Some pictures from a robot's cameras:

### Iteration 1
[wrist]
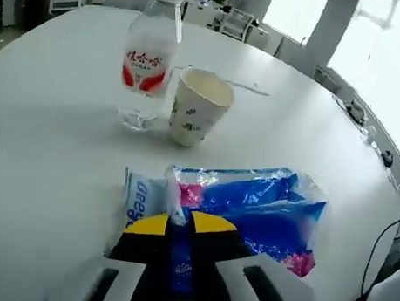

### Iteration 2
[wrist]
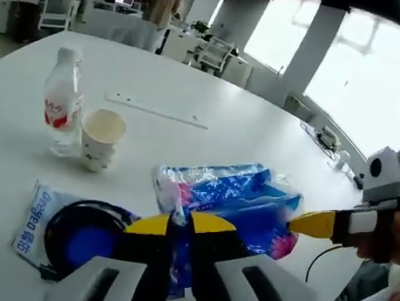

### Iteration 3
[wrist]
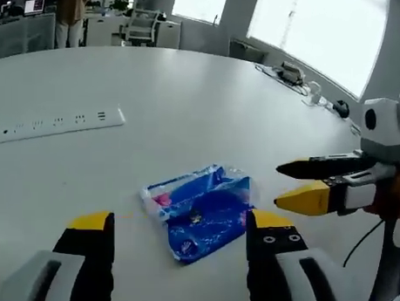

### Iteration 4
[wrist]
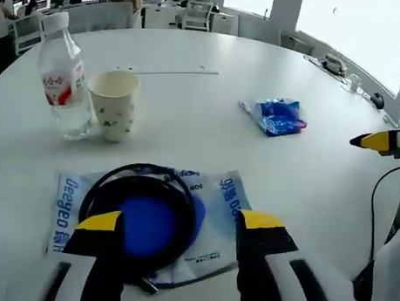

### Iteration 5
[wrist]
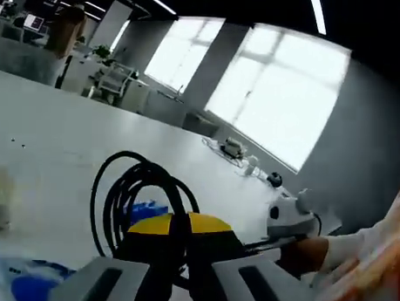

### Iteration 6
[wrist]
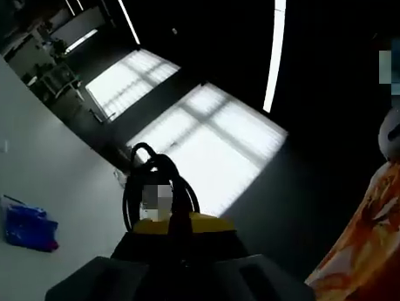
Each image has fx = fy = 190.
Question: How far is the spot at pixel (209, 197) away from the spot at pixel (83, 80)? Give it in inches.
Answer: 164.2 in

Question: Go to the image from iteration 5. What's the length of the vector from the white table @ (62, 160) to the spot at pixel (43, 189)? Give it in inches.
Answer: 4.8 in

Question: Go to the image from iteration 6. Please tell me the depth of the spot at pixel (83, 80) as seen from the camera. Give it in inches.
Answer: 149.1 in

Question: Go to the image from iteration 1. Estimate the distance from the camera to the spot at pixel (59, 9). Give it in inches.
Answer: 53.1 in

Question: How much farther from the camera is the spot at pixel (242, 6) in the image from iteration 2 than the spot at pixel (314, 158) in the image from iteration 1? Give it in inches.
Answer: 150.6 in

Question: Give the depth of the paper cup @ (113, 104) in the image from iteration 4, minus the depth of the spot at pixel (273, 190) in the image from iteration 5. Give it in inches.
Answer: -43.7 in

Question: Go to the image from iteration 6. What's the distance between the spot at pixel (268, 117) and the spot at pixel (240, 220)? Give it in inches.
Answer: 61.7 in

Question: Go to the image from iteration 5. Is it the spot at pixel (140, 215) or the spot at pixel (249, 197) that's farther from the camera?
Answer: The spot at pixel (249, 197)

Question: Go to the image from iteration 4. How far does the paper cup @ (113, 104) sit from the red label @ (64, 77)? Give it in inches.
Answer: 2.7 in

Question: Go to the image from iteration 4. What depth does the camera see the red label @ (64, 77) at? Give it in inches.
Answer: 5.9 in

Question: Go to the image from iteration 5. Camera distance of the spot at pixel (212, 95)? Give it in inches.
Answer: 113.6 in

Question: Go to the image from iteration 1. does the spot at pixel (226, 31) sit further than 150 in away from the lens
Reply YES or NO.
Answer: NO

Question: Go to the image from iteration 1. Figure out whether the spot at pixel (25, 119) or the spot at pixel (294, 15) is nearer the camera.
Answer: The spot at pixel (25, 119)

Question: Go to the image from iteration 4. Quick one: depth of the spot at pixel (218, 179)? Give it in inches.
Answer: 8.9 in

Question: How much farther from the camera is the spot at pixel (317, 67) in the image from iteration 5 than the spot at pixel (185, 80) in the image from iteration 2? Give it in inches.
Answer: 46.4 in

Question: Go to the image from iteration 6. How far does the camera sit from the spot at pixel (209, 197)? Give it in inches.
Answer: 90.1 in

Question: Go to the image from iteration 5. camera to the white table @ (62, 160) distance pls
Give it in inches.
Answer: 14.5 in

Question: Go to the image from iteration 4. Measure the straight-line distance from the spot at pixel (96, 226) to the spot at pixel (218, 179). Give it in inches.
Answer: 6.4 in

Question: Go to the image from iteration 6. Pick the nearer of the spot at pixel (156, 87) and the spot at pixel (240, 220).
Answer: The spot at pixel (240, 220)

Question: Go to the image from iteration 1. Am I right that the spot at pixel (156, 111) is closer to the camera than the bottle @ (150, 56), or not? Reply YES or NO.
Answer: NO

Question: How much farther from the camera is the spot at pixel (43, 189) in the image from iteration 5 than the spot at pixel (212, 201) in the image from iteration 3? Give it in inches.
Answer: 1.9 in

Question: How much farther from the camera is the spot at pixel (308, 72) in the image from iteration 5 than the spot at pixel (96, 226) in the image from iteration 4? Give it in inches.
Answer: 75.9 in

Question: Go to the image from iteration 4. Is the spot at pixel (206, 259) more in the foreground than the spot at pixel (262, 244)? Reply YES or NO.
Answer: NO

